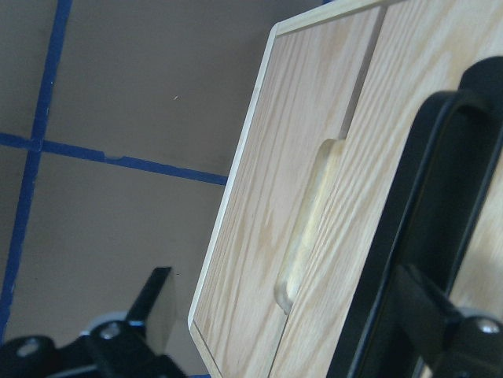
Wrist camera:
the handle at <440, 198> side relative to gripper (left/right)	right
